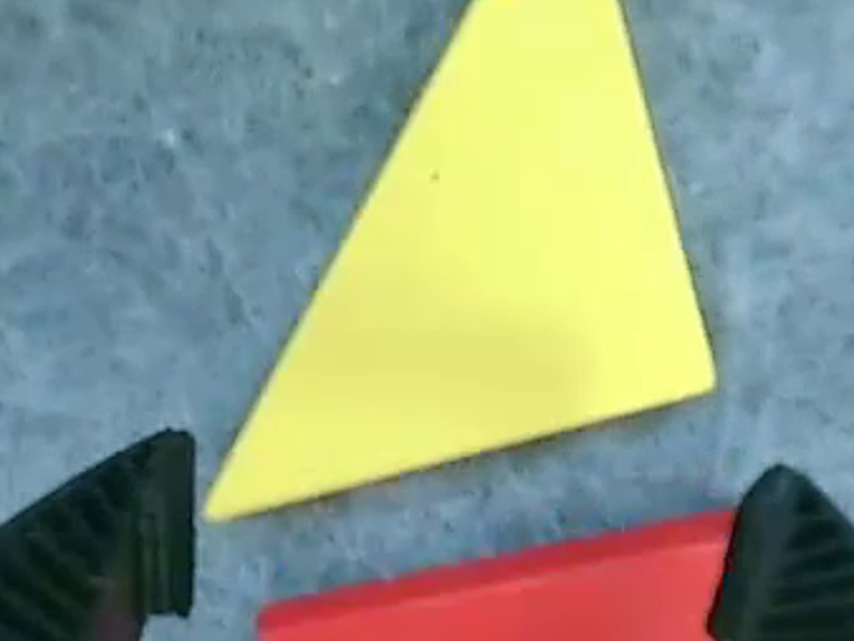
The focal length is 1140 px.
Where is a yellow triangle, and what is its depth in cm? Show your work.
Pixel: (504, 301)
Endpoints: (381, 174), (709, 349)
Size in the image = √((709 - 381)² + (349 - 174)²) = 372 px
True size ≈ 4.6 cm
Distance from the camera = focal length · true size / size in the image = 1140 · 4.6 / 372 = 14.1 cm
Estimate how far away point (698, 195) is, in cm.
14.1
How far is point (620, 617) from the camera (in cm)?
14.4
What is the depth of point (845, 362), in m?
0.142
